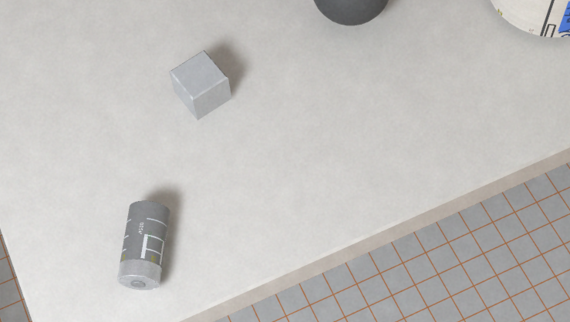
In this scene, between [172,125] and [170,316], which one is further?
[172,125]

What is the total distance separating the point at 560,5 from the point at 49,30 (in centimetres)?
35.8

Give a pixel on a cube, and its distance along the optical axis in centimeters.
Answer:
(200, 85), 63.5 centimeters

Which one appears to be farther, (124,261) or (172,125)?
(172,125)

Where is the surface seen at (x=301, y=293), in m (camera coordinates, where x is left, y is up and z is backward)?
(-0.025, -0.204, -1.480)

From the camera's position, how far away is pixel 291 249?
1.997 ft

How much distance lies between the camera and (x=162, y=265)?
59.5 centimetres

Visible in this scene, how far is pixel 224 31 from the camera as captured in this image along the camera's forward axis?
0.689m

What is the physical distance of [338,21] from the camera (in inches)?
26.15

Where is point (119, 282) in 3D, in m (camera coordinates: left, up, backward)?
(0.102, -0.075, -0.590)

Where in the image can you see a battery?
(143, 246)

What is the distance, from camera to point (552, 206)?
153.0 centimetres

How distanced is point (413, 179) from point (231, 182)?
0.120m

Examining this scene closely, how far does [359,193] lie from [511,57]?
150 millimetres

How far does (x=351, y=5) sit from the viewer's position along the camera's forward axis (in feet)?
2.120

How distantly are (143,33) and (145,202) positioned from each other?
0.150m

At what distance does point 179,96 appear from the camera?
0.661 metres

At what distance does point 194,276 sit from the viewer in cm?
60.3
